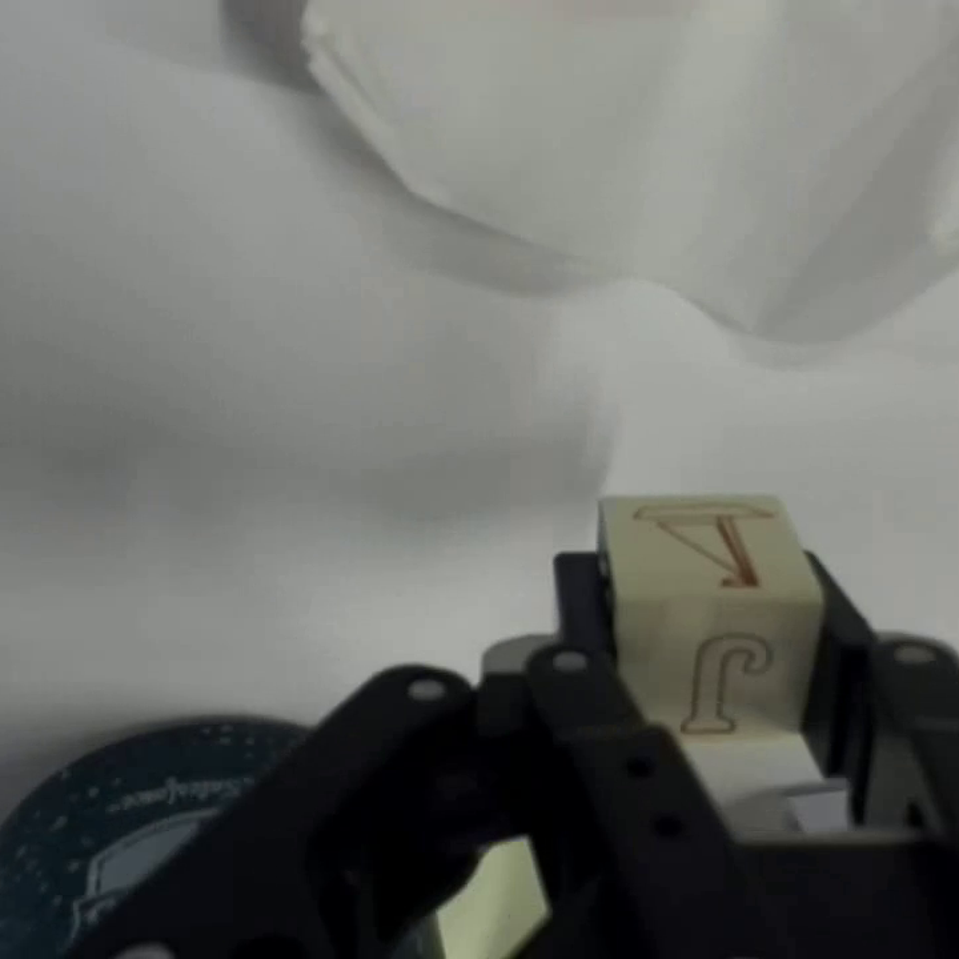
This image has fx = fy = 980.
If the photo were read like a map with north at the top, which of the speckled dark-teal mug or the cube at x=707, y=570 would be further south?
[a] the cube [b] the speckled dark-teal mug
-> b
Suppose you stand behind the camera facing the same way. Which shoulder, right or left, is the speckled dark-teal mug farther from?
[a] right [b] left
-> a
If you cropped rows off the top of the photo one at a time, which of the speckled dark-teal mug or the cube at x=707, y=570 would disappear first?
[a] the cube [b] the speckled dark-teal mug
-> a
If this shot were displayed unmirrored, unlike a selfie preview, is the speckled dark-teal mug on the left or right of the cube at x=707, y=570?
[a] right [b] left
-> b
